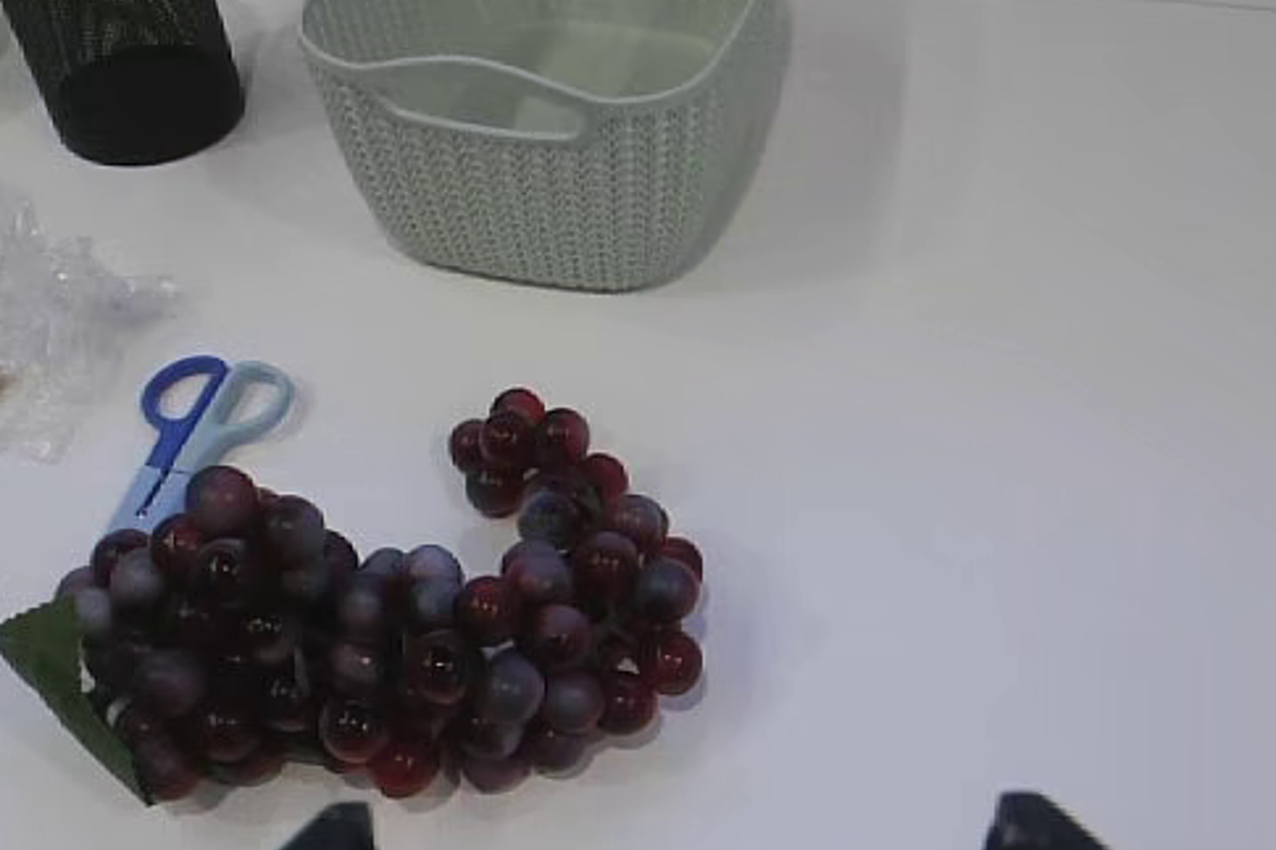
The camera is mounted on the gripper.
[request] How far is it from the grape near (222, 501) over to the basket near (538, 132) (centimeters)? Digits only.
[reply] 17.6
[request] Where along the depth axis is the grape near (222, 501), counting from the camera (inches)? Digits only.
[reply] 13.1
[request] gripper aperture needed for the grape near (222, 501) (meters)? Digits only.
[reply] 0.018
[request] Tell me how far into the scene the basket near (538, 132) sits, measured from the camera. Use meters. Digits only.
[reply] 0.431
